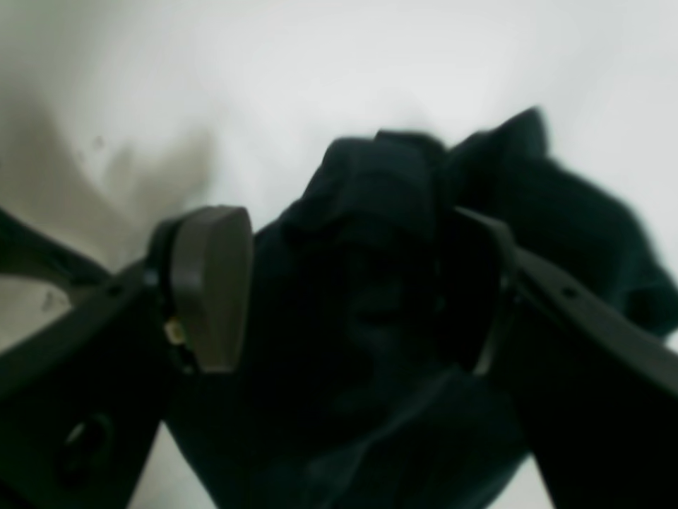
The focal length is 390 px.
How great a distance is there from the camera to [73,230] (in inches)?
11.99

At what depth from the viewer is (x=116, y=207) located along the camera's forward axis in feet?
0.982

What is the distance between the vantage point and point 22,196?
31.7 centimetres

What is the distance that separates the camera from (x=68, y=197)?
308mm

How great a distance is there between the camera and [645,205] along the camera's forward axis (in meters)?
0.239

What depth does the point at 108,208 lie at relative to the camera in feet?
0.986

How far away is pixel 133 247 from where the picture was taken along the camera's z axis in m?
0.293

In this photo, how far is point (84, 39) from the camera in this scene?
32.6 centimetres

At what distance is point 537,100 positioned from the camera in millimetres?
263
